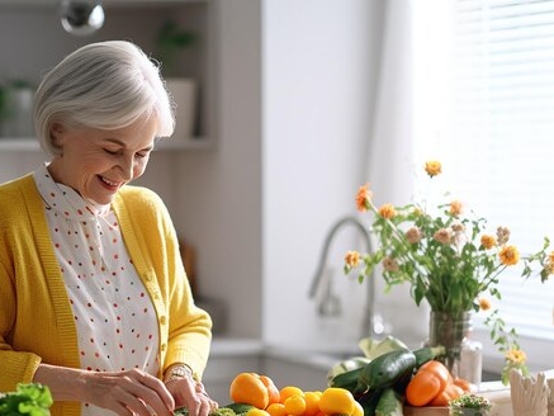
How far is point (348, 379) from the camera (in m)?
2.545
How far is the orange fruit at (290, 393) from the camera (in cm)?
238.8
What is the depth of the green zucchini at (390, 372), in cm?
250.6
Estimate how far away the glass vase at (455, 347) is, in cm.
273.2
